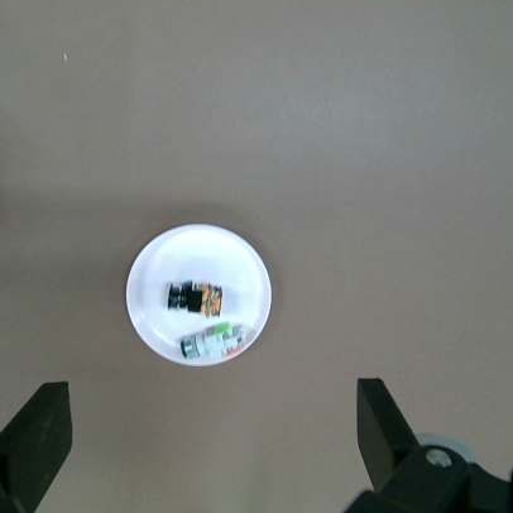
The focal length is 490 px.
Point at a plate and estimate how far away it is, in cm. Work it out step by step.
Location: (193, 253)
Edge pixels: (126, 295), (271, 295)
Apparent size = 271 - 126 = 145 px
Physical size ≈ 18.4 cm
Distance from the camera = focal length × physical size / apparent size = 490 × 18.4 / 145 = 62.2 cm
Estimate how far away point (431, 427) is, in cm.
67.3
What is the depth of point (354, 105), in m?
0.61
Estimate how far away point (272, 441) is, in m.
0.67
